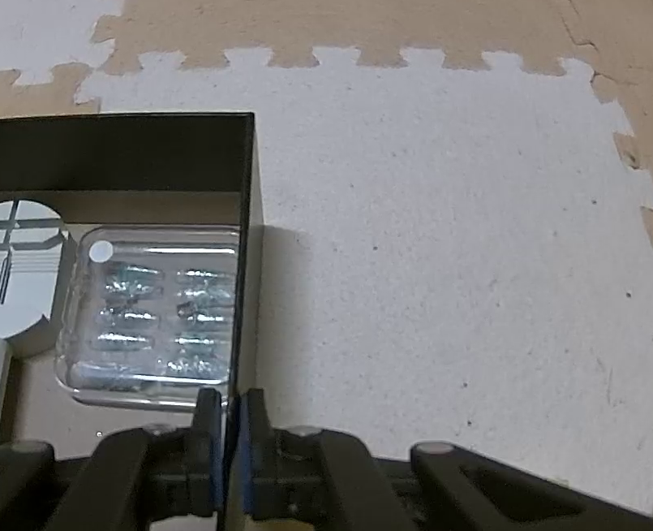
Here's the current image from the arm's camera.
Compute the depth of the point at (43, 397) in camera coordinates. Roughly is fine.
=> 8 inches
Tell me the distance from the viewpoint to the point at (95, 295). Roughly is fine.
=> 9 inches
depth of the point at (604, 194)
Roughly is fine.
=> 11 inches
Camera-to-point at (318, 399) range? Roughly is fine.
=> 9 inches
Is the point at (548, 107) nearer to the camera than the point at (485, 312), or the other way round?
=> the point at (485, 312)
